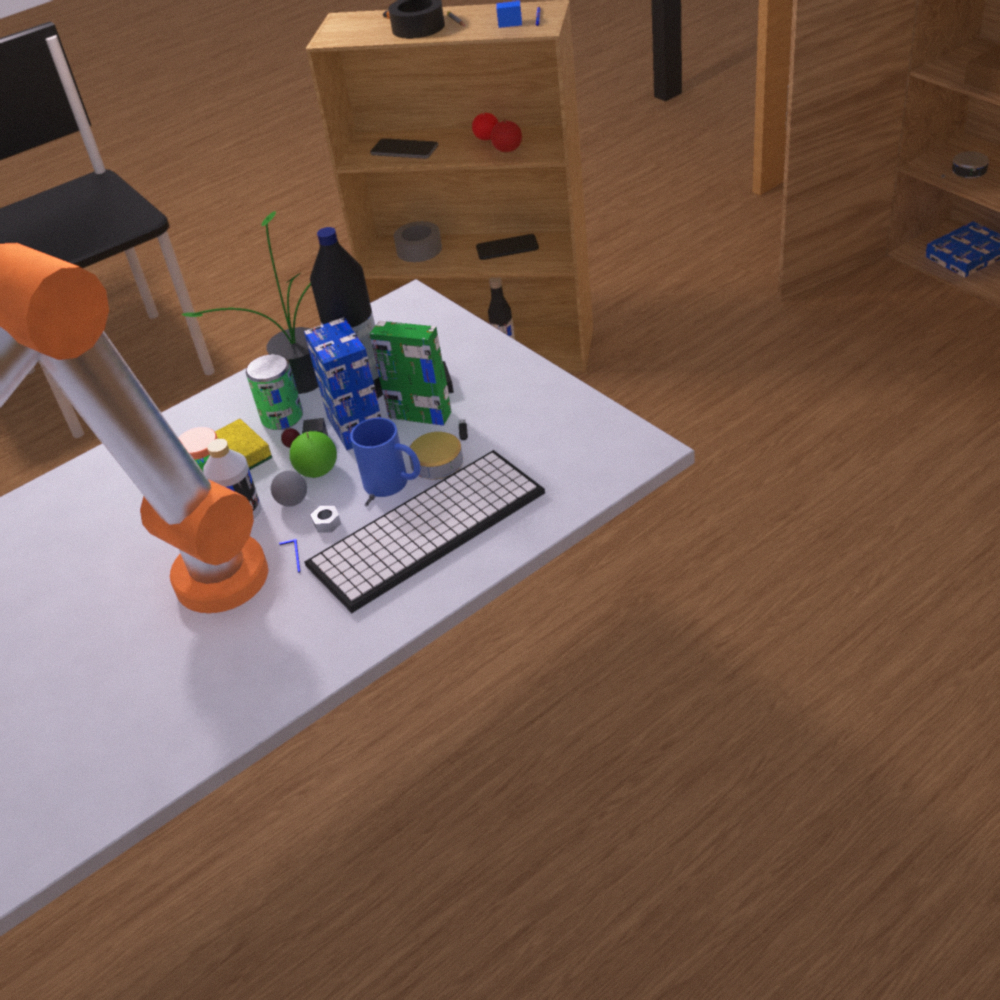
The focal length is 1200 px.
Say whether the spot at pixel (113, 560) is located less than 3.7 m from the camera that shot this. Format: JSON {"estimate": true}
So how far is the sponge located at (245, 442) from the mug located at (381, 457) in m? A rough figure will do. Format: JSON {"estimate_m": 0.3}
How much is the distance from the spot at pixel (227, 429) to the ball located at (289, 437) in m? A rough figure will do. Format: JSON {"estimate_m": 0.1}
